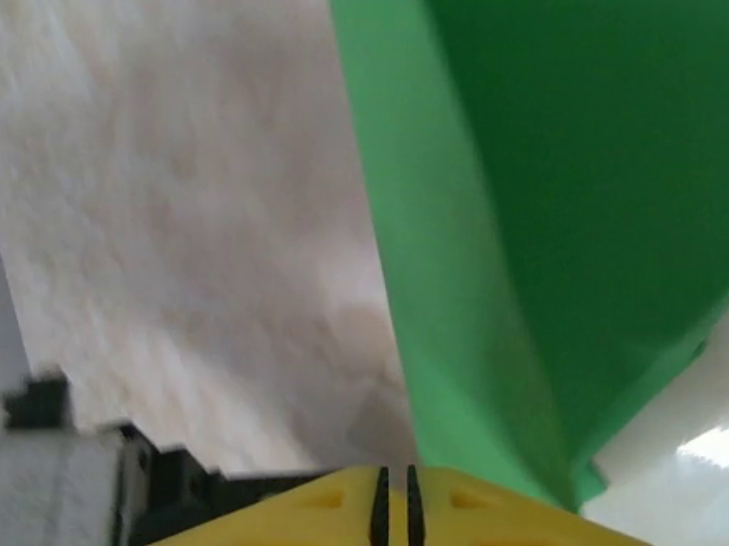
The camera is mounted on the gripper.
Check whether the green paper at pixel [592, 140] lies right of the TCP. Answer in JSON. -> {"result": true}
